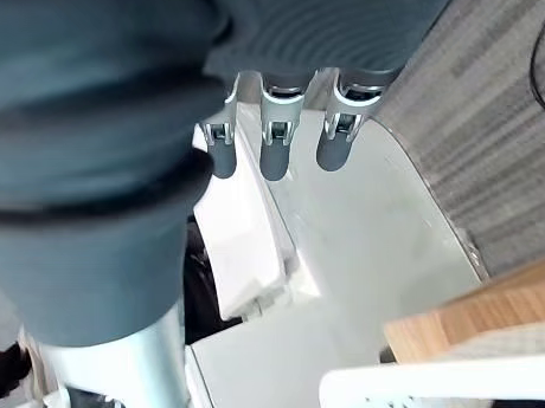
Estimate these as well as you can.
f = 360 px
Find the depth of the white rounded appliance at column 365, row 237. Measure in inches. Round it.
roughly 25 inches

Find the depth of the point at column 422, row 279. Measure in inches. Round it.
roughly 25 inches

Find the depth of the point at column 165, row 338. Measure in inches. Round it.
roughly 3 inches

